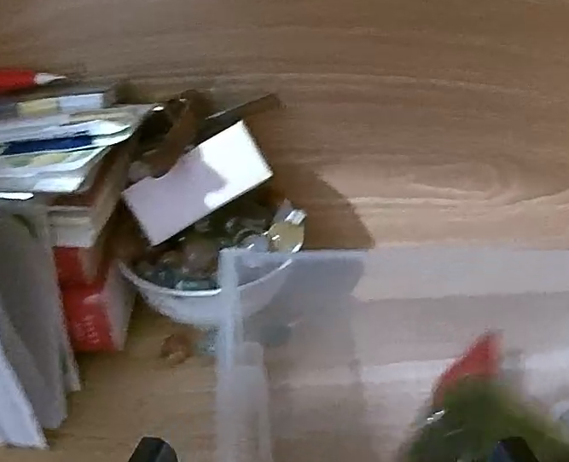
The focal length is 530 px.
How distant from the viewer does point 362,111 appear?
328 mm

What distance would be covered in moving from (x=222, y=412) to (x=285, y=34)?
0.224m

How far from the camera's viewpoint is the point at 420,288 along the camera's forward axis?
0.258 meters

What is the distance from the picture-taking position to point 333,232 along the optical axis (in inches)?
14.57

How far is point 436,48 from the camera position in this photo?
30.8 cm

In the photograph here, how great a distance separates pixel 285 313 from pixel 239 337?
1.95 inches

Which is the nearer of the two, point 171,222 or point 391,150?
point 171,222

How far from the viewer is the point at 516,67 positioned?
0.314 m

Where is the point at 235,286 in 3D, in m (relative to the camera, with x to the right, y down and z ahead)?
(-0.022, 0.024, 0.228)

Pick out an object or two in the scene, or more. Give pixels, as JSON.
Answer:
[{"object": "dark green bottle", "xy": [472, 432]}, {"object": "clear plastic bin", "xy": [240, 441]}]

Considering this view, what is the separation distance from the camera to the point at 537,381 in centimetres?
27.1

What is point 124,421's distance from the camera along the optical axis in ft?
0.829

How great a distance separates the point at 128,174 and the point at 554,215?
31.2 centimetres

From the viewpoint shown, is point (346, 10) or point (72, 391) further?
point (346, 10)

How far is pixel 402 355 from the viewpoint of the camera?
0.284m

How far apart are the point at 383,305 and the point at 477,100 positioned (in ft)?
0.530

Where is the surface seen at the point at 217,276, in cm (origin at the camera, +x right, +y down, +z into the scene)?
(-3.4, 2.3, 26.5)

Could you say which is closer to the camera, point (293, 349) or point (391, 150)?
point (293, 349)
